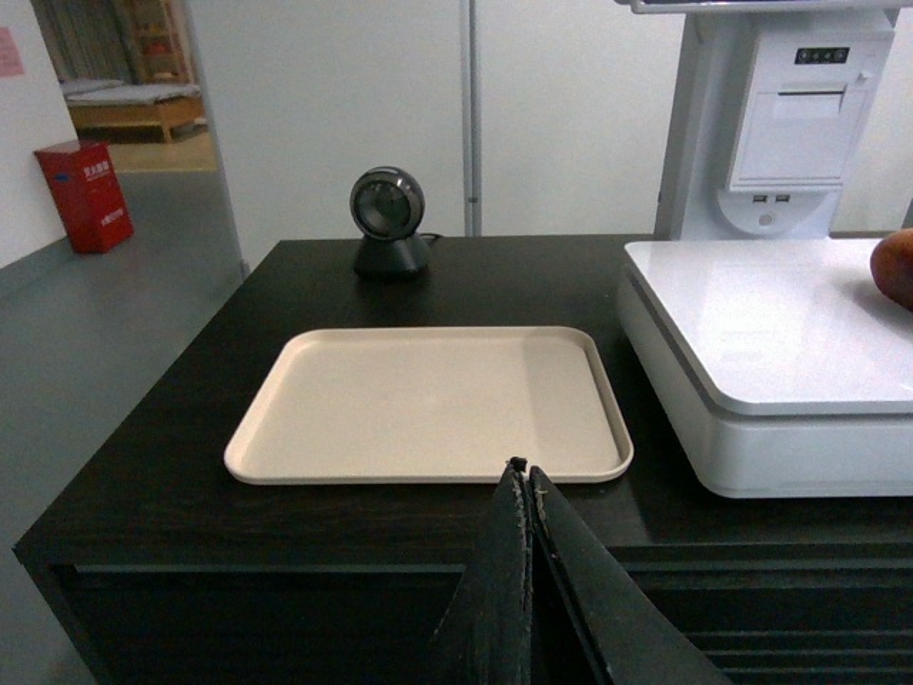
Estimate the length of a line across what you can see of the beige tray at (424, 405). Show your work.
Actual size ≈ 30.2 cm
Edge pixels: (251, 406), (616, 404)
Size in the image = √((616 − 251)² + (406 − 404)²) = 365 px
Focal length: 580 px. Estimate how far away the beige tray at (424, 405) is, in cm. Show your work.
Distance from the camera = focal length × actual size ÷ size in the image = 580 × 30.2 ÷ 365 = 48.0 cm
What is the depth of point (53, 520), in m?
0.391
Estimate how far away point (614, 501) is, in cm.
39.1
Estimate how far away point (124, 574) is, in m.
0.388
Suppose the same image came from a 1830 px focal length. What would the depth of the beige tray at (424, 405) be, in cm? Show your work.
Distance from the camera = focal length × actual size ÷ size in the image = 1830 × 30.2 ÷ 365 = 151.4 cm
